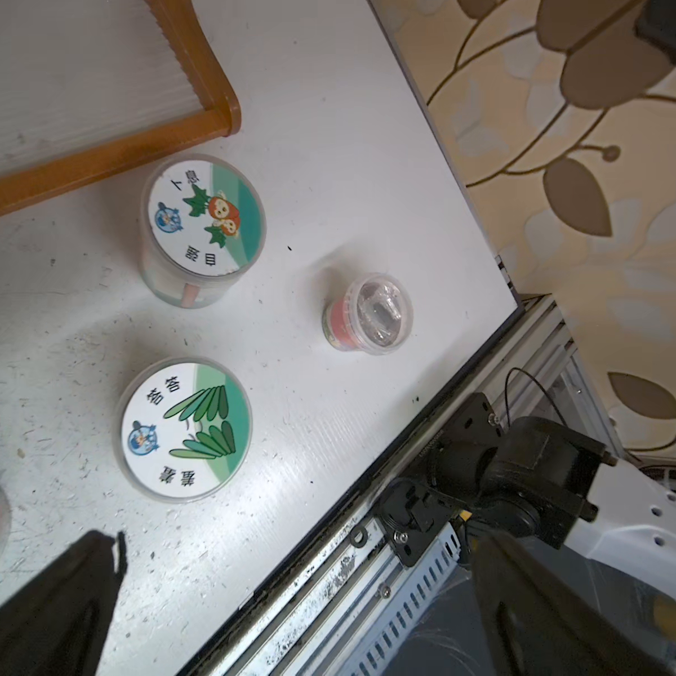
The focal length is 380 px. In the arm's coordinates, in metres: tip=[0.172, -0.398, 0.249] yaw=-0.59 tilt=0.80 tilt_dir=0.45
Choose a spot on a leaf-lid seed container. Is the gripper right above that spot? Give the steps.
Leaf-lid seed container: at (185, 430)
Where the gripper would land: (184, 476)
Offset right in the picture ~ -0.001 m
Offset up in the picture ~ 0.025 m
Picture right, in the arm's axes = (cos(yaw), sin(yaw)) = (cos(-0.59), sin(-0.59)) = (0.831, -0.556)
Picture up, in the arm's axes = (-sin(yaw), cos(yaw)) = (0.556, 0.831)
Move = offset right * picture right + offset up * picture up = -0.001 * (0.831, -0.556) + 0.025 * (0.556, 0.831) = (0.013, 0.021) m
Target = tip + move = (0.172, -0.398) + (0.013, 0.021) = (0.185, -0.377) m
Distance to move = sqrt(0.013**2 + 0.021**2) = 0.025 m
Lined up (within 0.02 m)? 0.025 >= 0.02, so no
